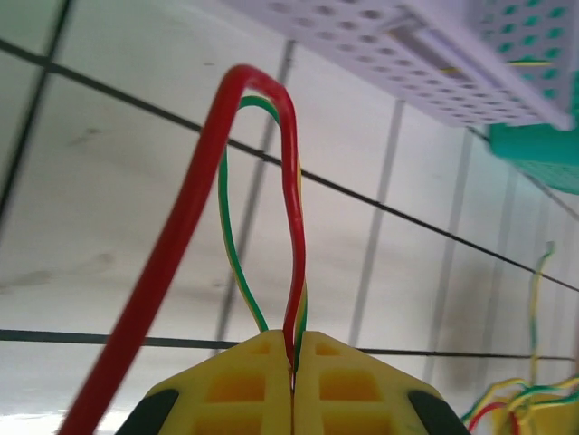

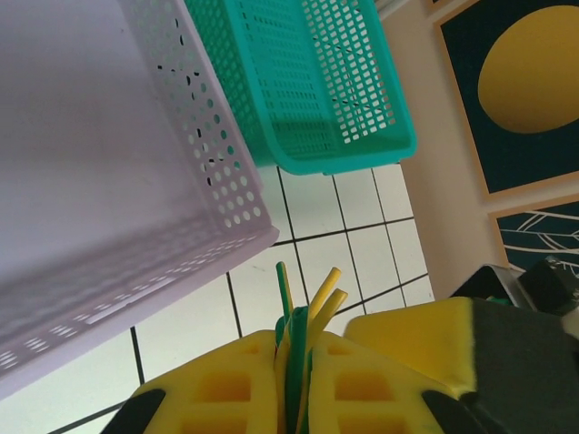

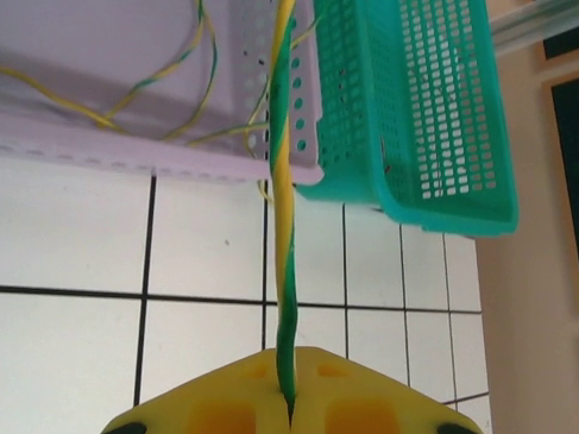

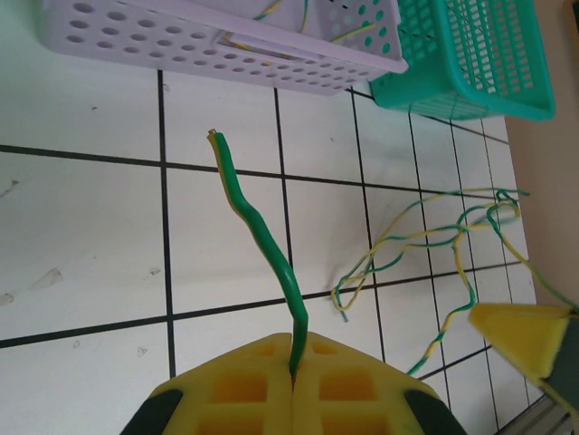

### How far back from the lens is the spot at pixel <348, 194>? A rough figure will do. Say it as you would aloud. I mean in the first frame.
Twenty-three centimetres.

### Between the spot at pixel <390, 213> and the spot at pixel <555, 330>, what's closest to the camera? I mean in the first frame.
The spot at pixel <390, 213>.

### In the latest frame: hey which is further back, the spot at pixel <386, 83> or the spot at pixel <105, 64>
The spot at pixel <386, 83>.

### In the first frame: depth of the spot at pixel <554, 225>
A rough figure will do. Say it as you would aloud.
Forty-six centimetres.

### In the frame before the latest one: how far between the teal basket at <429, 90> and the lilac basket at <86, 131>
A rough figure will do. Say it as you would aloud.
Forty-four centimetres.

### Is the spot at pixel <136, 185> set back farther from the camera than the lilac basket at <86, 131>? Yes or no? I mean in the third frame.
Yes.

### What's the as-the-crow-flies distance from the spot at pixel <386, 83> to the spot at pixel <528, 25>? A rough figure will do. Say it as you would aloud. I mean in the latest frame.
Twenty-five centimetres.

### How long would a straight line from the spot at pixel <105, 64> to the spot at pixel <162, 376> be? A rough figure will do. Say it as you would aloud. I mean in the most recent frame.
Twenty centimetres.

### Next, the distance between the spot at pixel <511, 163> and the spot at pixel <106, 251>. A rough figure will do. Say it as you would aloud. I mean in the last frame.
Sixty-three centimetres.

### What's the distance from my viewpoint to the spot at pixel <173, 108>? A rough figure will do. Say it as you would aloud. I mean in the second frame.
Thirty-four centimetres.

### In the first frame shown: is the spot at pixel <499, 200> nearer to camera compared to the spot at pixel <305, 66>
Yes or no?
No.

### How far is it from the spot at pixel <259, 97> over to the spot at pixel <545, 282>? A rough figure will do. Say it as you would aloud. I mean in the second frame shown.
Twenty-four centimetres.

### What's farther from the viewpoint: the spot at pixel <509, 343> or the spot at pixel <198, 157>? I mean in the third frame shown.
The spot at pixel <509, 343>.

